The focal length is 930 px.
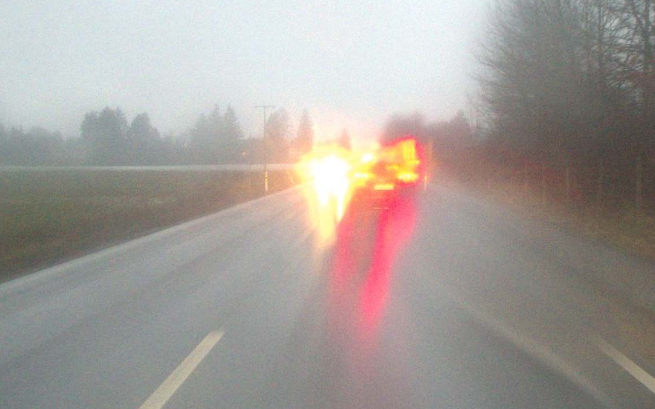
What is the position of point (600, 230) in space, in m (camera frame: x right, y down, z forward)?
(6.96, 0.64, 23.25)

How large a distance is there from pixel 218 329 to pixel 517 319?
112 inches

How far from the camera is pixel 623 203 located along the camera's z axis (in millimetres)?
30566

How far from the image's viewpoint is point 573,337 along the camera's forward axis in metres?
8.44

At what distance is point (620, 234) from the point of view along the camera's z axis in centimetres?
2274

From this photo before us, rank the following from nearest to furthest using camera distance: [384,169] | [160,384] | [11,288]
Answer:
[160,384] → [11,288] → [384,169]

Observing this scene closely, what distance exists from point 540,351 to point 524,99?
3220 centimetres

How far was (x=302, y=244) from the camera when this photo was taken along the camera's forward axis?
17.4 meters

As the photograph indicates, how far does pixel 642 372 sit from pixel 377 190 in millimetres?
16594

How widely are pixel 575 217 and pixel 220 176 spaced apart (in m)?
37.5

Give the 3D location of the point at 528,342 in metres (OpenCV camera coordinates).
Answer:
(1.69, 1.11, 7.76)

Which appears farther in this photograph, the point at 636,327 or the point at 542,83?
the point at 542,83

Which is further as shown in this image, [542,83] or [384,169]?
[542,83]

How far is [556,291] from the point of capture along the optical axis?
10938 millimetres

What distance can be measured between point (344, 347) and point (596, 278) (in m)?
6.72

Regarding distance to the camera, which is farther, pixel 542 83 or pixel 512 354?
pixel 542 83

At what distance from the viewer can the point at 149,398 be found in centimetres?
609

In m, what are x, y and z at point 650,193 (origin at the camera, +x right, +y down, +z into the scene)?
(9.96, -0.32, 27.95)

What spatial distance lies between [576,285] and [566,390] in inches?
249

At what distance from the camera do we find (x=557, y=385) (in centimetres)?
635

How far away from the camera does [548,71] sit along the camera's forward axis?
37770mm

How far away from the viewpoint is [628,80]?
22.2m

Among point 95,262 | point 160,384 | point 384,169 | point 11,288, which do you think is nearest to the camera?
point 160,384
